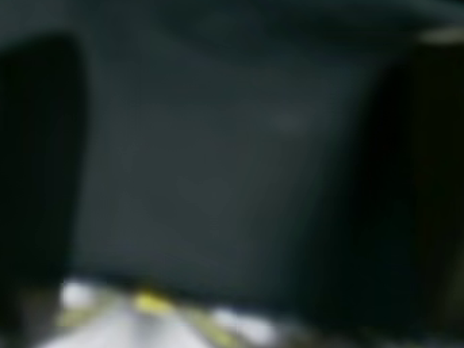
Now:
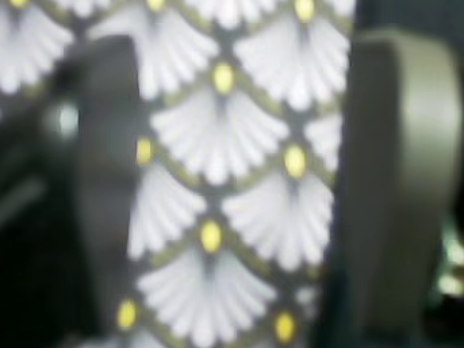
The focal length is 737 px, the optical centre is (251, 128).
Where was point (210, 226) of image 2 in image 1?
out of view
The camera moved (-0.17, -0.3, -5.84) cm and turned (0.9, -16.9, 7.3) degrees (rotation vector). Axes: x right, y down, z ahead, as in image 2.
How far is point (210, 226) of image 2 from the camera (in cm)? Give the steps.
In image 1: out of view, so can't triangulate
Depth by eye ≈ 18.2 cm
